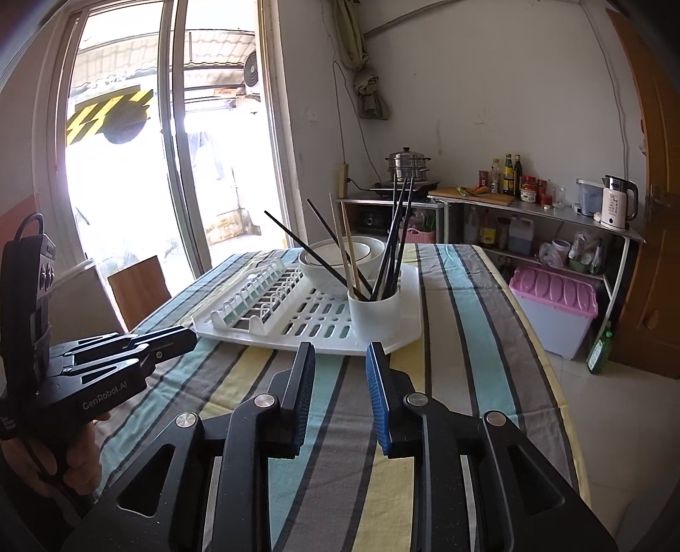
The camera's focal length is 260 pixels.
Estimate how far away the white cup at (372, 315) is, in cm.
33.4
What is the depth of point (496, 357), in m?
0.285
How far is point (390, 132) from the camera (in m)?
1.676
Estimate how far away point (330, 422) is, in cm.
24.4
